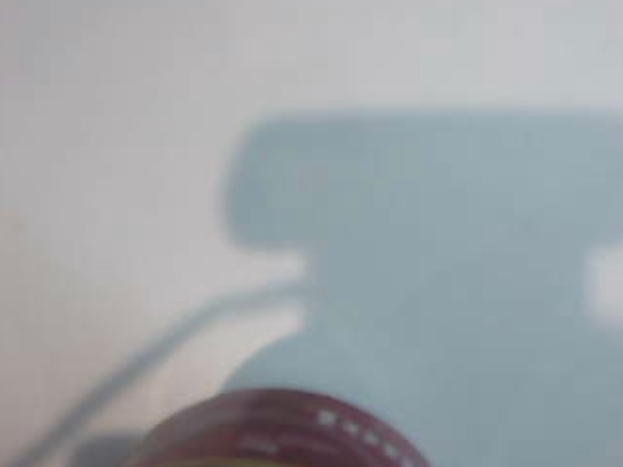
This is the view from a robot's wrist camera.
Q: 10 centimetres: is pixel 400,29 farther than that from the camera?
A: Yes
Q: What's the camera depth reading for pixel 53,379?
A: ~18.1 centimetres
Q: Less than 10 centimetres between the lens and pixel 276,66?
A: No
